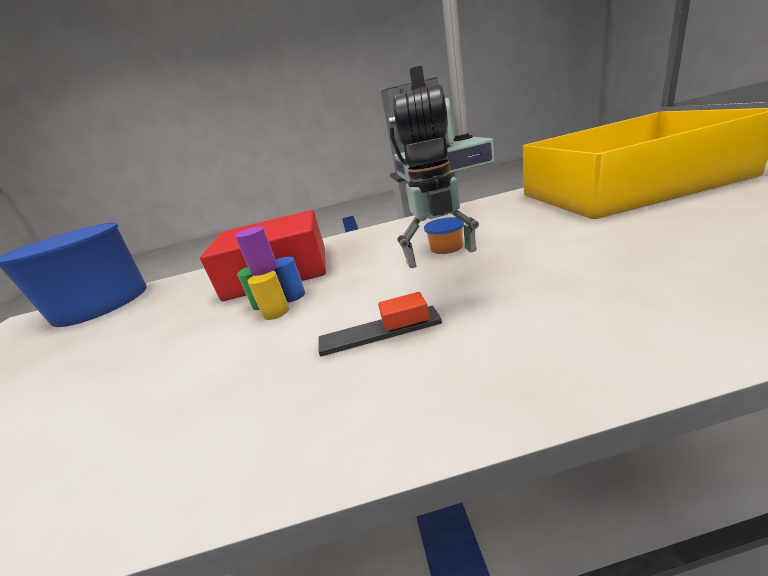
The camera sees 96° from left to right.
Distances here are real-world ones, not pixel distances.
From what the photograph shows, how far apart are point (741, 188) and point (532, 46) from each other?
219.23 inches

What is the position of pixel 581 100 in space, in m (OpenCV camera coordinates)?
(3.178, -3.017, 5.574)

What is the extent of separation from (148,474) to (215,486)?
11.0cm

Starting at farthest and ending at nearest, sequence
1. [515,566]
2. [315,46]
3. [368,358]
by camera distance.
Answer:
[315,46] > [515,566] > [368,358]

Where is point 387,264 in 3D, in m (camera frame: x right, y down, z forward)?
(0.009, -0.060, 0.887)

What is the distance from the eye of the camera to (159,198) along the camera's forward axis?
514.3 cm

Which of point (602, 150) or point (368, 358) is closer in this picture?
point (368, 358)

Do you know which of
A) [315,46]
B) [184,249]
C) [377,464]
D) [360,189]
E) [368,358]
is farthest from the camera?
[360,189]

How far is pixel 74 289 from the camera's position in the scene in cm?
92.3

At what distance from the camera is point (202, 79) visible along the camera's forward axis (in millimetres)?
4623

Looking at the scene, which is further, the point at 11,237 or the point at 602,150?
the point at 11,237

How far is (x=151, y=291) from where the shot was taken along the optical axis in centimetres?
107.5

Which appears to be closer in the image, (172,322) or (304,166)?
(172,322)

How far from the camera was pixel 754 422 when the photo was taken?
1.195 meters

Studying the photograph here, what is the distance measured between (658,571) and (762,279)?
62.0 centimetres

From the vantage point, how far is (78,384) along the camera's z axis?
2.224 ft

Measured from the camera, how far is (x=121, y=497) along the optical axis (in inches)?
16.72

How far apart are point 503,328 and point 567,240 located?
372 millimetres

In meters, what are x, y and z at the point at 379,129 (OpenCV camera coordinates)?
(-0.068, -2.402, 5.251)

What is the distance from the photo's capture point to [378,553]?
1.077 metres

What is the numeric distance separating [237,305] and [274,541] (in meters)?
0.594

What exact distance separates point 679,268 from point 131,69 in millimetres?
6055

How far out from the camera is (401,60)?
4917mm
